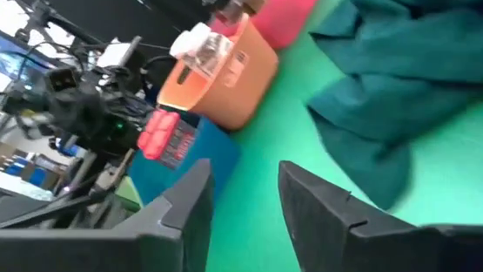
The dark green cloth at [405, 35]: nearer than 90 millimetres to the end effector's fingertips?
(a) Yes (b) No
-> b
